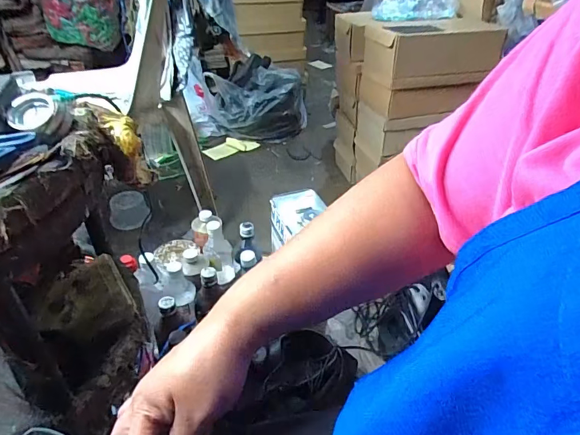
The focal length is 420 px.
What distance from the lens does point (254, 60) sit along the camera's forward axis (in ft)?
5.540

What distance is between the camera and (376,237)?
0.305 metres

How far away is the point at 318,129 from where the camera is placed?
5.625ft

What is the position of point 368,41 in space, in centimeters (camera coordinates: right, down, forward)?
(20.8, -46.5, 109.9)

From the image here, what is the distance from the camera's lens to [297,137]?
1647 mm

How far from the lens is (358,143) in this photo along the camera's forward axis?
1260mm

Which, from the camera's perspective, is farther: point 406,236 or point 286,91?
point 286,91

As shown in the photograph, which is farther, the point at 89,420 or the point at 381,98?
the point at 381,98

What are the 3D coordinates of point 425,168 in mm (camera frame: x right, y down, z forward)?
(96, -35, 296)

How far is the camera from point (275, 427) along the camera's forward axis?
334 millimetres

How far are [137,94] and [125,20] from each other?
0.890m

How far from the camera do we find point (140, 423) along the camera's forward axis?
0.274 meters

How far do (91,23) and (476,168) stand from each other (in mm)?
1676

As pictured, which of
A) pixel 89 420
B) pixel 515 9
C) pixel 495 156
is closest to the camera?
pixel 495 156

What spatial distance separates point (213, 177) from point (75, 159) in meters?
0.981

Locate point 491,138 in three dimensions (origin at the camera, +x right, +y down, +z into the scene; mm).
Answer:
(115, -45, 237)

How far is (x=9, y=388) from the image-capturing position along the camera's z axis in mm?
424

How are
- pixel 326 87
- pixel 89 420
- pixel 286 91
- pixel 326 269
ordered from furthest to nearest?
1. pixel 326 87
2. pixel 286 91
3. pixel 89 420
4. pixel 326 269

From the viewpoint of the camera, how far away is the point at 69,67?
156.9 centimetres

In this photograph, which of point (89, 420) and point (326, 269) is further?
point (89, 420)

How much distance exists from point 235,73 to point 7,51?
0.790 m

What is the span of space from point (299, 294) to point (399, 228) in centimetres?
8.8
